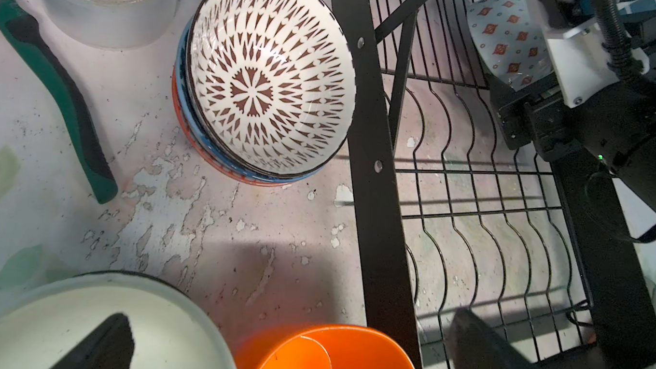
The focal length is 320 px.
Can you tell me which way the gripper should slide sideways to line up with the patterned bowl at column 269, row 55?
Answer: left
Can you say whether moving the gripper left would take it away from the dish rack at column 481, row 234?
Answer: Yep
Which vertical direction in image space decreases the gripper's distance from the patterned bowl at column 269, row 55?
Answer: up
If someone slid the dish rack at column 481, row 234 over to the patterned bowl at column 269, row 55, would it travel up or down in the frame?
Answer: up
